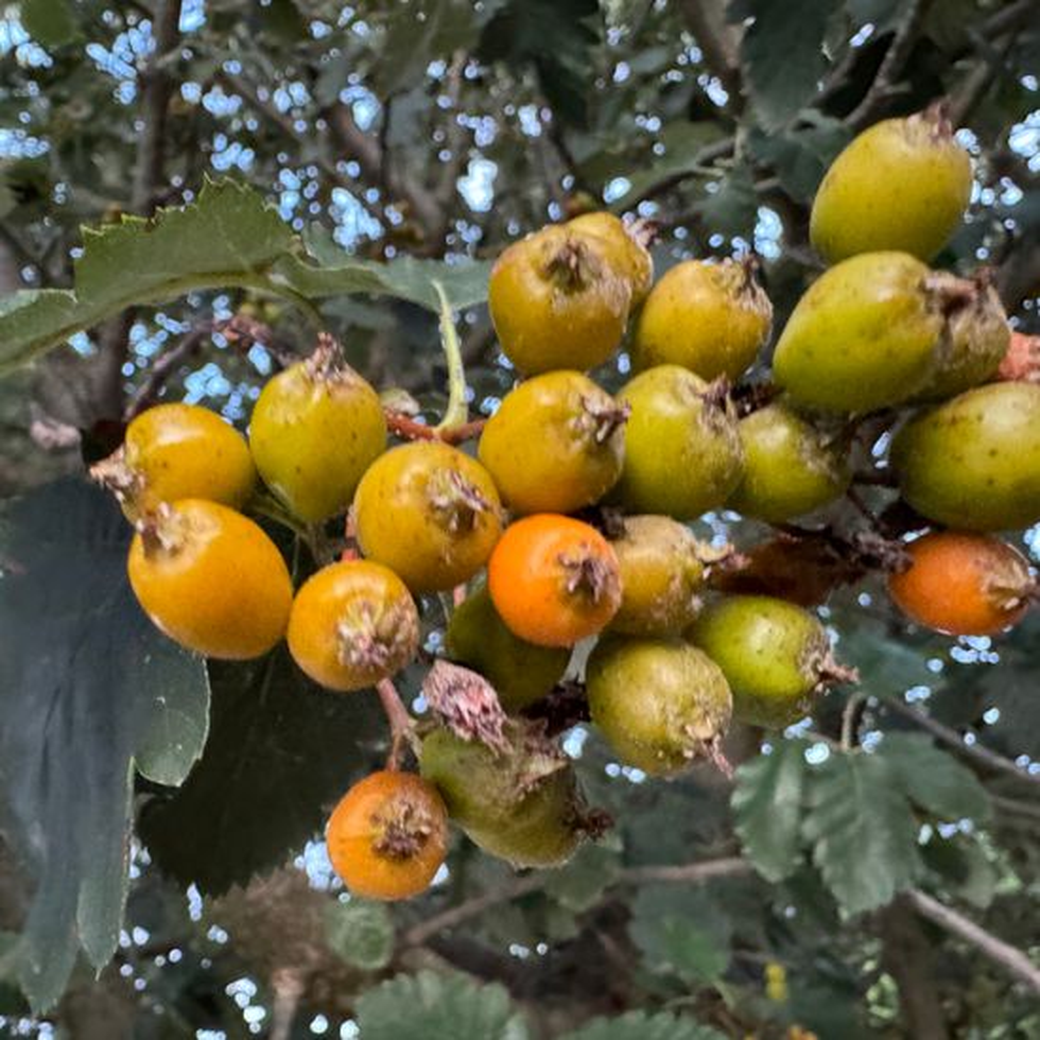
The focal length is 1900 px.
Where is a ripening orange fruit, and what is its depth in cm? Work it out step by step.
Position in the image: (210, 579)
Endpoints: (144, 519), (278, 640)
Size in the image = sqrt((278 - 144)^2 + (640 - 519)^2) = 181 px
True size: about 1.4 cm
Distance = focal length * true size / size in the image = 1900 * 1.4 / 181 = 14.7 cm
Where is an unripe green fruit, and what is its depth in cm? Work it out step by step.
Position in the image: (865, 335)
Endpoints: (789, 394), (946, 278)
Size in the image = sqrt((946 - 789)^2 + (394 - 278)^2) = 195 px
True size: about 1.6 cm
Distance = focal length * true size / size in the image = 1900 * 1.6 / 195 = 15.6 cm
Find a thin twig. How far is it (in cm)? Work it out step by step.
Position in the image: (547, 876)
Endpoints: (407, 933), (744, 861)
Size in the image = sqrt((744 - 407)^2 + (933 - 861)^2) = 345 px
True size: about 7.2 cm
Distance = focal length * true size / size in the image = 1900 * 7.2 / 345 = 39.7 cm
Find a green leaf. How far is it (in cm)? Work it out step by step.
Position in the image: (261, 774)
Endpoints: (174, 876), (329, 693)
Size in the image = sqrt((329 - 174)^2 + (876 - 693)^2) = 240 px
True size: about 2.8 cm
Distance = focal length * true size / size in the image = 1900 * 2.8 / 240 = 22.2 cm
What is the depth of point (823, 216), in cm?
17.2
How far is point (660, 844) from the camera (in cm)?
43.5
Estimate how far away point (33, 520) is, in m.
0.20
